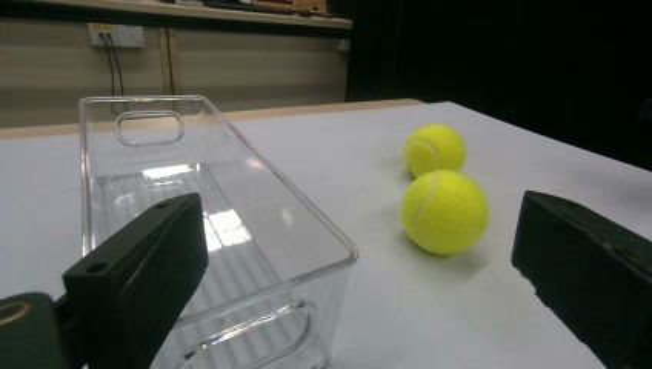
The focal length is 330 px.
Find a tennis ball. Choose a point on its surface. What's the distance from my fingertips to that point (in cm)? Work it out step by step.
Where the fingertips would meet: pixel (354, 206), depth ≈ 11.4 cm
Tennis ball: pixel (445, 208), depth ≈ 23.7 cm
Forward = object depth - fingertip depth = 23.7 - 11.4 = 12.3 cm
Right of the fingertips ≈ 7.5 cm
Down from the fingertips ≈ 0.9 cm
Distance = sqrt(forward^2 + right^2 + down^2) = sqrt(12.3^2 + 7.5^2 + 0.9^2) = 14.4 cm
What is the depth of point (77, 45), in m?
1.17
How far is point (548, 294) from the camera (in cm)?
8.0
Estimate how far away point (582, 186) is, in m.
0.43
